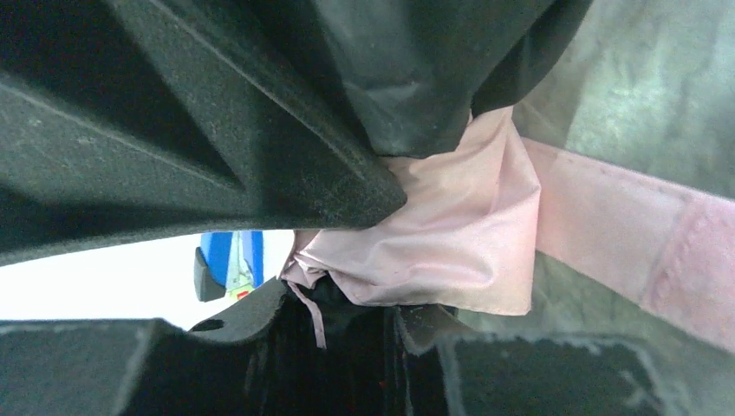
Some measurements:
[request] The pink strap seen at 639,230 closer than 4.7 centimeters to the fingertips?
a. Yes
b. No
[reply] b.
